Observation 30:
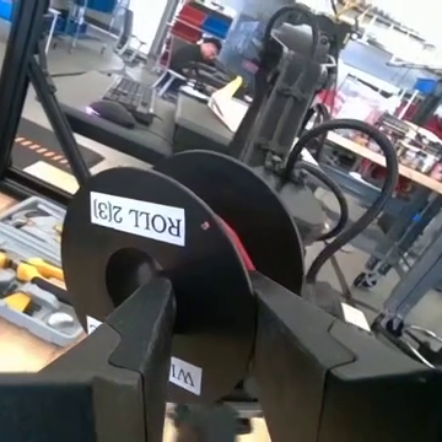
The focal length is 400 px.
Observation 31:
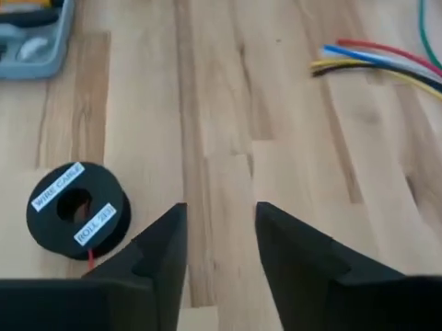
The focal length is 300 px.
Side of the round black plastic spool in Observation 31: left.
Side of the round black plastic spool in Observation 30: left.
